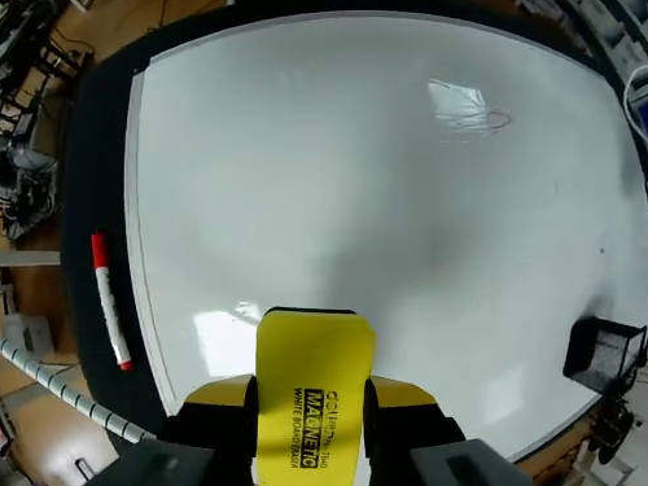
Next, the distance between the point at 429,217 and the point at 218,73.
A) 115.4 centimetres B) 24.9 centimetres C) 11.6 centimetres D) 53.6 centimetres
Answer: B)
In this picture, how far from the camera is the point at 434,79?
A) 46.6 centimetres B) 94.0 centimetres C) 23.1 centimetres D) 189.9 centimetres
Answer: C)
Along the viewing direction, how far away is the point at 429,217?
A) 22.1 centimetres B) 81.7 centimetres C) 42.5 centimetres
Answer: A)
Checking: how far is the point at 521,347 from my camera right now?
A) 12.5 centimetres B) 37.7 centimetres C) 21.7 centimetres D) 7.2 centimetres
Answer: C)
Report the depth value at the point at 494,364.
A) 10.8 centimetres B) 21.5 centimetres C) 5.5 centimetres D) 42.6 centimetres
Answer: B)
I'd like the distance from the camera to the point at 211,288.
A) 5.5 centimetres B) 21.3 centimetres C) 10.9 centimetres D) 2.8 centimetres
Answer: B)
